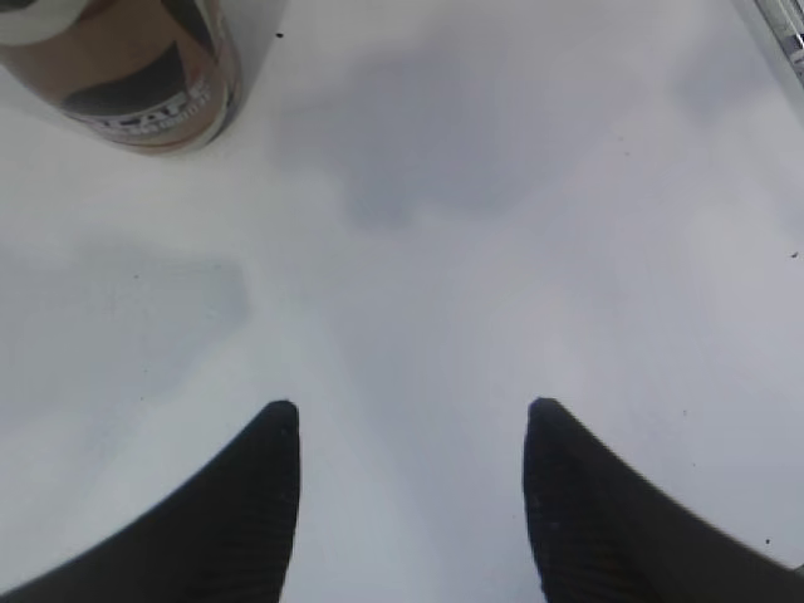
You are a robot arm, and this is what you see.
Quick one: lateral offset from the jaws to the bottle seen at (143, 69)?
Left by 64 millimeters.
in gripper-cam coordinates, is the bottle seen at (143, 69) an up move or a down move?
Up.
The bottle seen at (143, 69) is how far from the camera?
148 millimeters.
